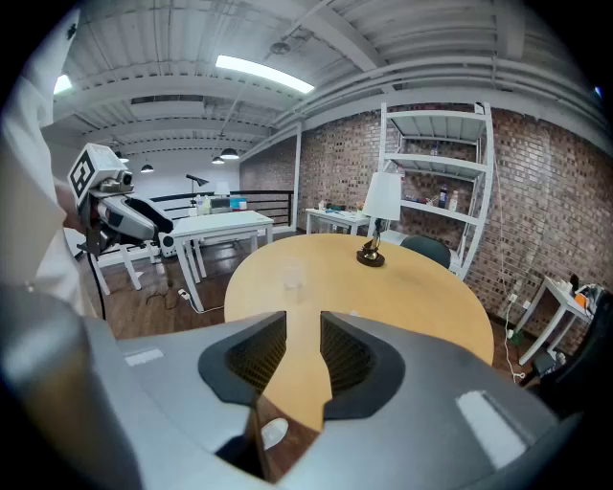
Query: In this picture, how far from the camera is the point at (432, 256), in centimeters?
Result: around 87.3 centimeters
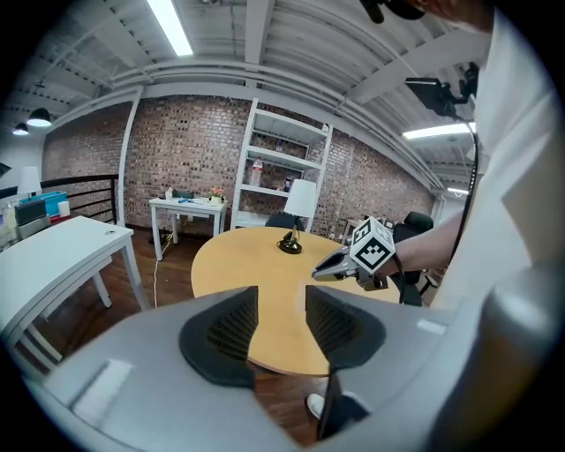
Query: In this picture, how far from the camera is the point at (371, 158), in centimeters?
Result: around 240.4 centimeters
